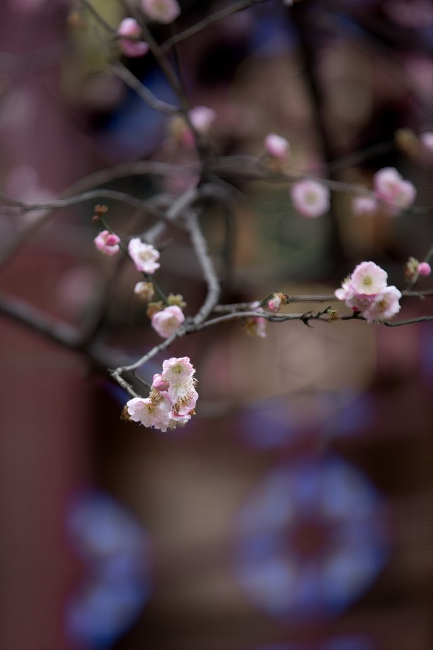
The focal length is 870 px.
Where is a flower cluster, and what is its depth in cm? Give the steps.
Pixel: (168, 397)
Edge pixels: (145, 426), (192, 365)
Span in pixels = sqrt((192 - 145)^2 + (426 - 365)^2) = 77 px
Actual span: about 4.8 cm
Distance = focal length * actual span / span in pixels = 870 * 4.8 / 77 = 54.2 cm
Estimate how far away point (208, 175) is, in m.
0.766
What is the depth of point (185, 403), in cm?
54.5
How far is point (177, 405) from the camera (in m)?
0.545
